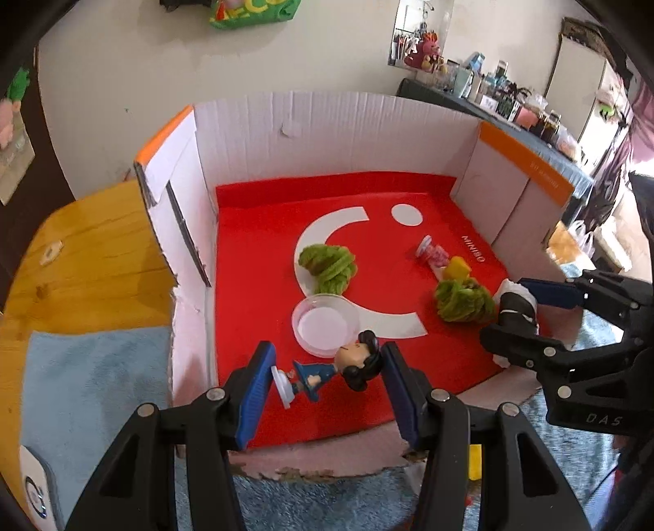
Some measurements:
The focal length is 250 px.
What's the range from the camera to the point at x=483, y=191?
[A] 6.5 centimetres
[B] 22.1 centimetres
[C] 40.8 centimetres
[D] 12.0 centimetres
Answer: B
What's the z-distance of the point at x=162, y=351 from the camera?
[A] 36.8 centimetres
[B] 13.9 centimetres
[C] 22.6 centimetres
[D] 59.9 centimetres
Answer: B
For the point at x=281, y=411 and the point at x=241, y=130, which is farther from the camera?
[A] the point at x=241, y=130
[B] the point at x=281, y=411
Answer: A
what depth is the point at x=213, y=279 at
[A] 44.0 centimetres
[B] 27.8 centimetres
[C] 69.8 centimetres
[D] 17.5 centimetres
Answer: D
Do you think the point at x=285, y=139 or the point at x=352, y=418 is closer to the camera?
[A] the point at x=285, y=139
[B] the point at x=352, y=418
Answer: B
Judging from the image, how far is the point at x=285, y=139 from the point at x=162, y=351?
[A] 10.0 centimetres
[B] 18.8 centimetres
Answer: B
